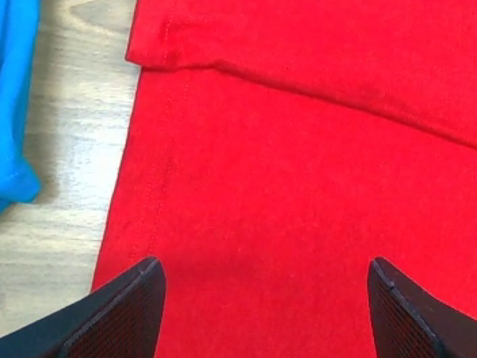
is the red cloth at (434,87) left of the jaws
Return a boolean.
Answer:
false
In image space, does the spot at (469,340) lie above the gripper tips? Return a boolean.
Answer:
false
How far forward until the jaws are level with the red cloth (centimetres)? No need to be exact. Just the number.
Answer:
12
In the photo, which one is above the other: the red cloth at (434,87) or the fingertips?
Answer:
the red cloth at (434,87)
